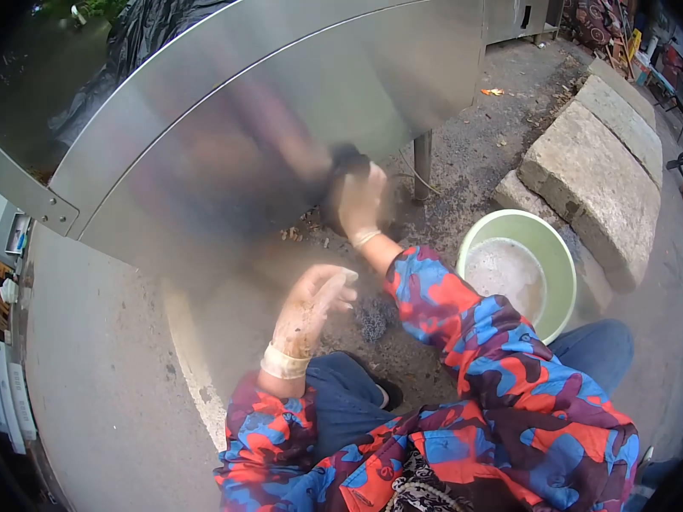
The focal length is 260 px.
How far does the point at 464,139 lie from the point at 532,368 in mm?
1037

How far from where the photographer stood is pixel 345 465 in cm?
23.3

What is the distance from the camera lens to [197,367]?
0.910 metres

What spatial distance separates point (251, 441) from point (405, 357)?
1.920ft

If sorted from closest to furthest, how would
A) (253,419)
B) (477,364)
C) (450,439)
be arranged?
(450,439), (477,364), (253,419)

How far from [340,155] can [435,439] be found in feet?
1.429

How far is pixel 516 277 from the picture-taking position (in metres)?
0.581

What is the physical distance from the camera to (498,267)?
0.596 metres

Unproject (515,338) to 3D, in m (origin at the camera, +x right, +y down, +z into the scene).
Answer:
(0.193, 0.092, 0.233)

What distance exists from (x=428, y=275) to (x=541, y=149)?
0.661m

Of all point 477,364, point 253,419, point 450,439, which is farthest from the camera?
point 253,419

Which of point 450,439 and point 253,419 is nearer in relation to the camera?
point 450,439

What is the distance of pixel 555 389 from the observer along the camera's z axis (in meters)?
0.144

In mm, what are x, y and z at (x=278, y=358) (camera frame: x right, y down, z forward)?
(-73, 119, 279)

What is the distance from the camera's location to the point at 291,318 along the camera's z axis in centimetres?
28.7

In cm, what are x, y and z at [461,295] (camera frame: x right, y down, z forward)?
(16.0, 5.3, 32.0)

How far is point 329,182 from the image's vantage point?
451 mm

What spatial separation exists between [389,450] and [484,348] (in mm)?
156

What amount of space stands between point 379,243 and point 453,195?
0.616 metres

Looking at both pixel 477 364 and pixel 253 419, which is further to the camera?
pixel 253 419

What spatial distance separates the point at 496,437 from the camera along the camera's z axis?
5.94 inches

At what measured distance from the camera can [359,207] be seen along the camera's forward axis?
0.419 metres
